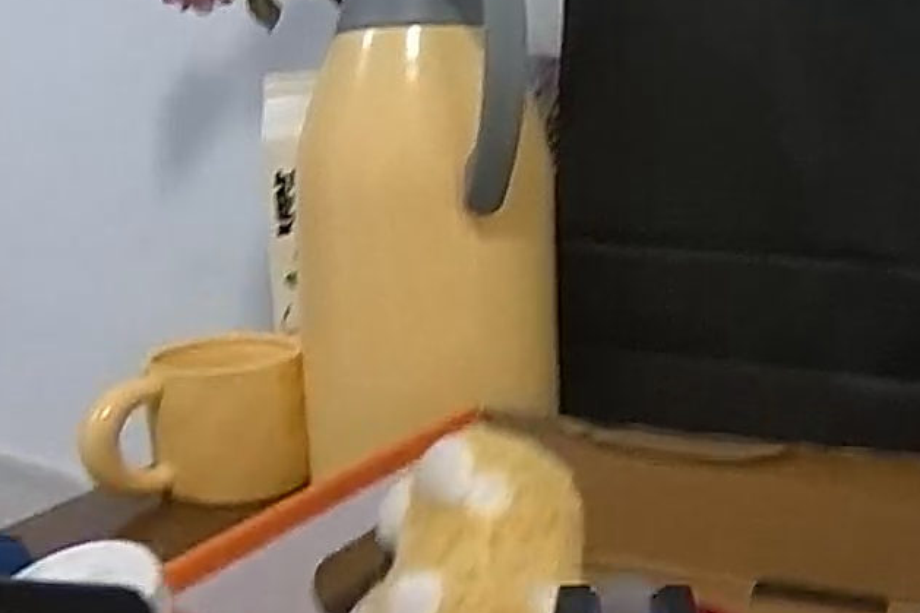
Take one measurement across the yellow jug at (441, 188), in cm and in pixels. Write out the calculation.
Actual span: about 13.1 cm
Edges: (300, 194), (552, 184)
Span in the image = sqrt((552 - 300)^2 + (194 - 184)^2) = 252 px
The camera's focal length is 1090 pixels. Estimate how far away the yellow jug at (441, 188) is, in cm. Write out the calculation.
Depth = focal length * actual span / span in the image = 1090 * 13.1 / 252 = 56.7 cm
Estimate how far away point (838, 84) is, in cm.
57.2
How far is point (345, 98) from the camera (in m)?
0.527
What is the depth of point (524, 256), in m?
0.548
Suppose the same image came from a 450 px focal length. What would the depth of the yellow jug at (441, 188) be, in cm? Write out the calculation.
Depth = focal length * actual span / span in the image = 450 * 13.1 / 252 = 23.4 cm
